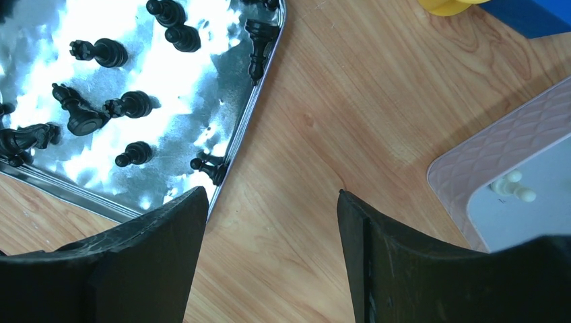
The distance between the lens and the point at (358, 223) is 10.4 cm.
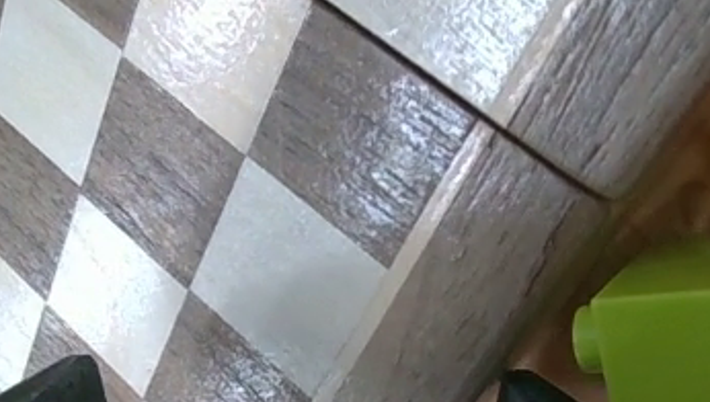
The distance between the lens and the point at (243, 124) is 14.7 cm.
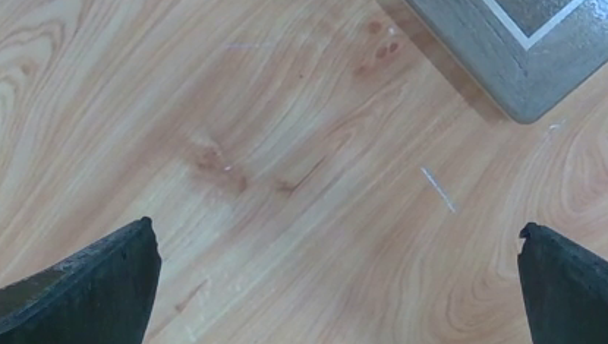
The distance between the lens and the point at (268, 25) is 27.0 cm.
